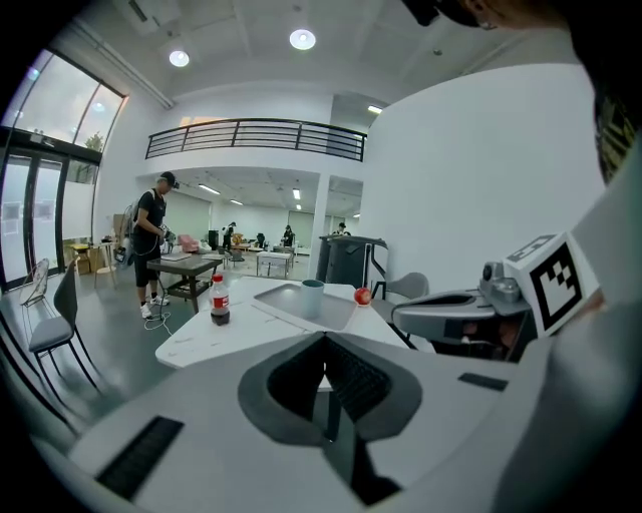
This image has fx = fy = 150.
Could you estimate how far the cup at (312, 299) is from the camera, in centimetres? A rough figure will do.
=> 48 cm
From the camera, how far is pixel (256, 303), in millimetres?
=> 539 mm
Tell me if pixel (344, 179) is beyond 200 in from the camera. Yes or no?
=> no
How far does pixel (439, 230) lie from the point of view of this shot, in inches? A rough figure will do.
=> 46 in
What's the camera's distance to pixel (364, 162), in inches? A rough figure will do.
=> 118 in
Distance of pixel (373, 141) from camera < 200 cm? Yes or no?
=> no
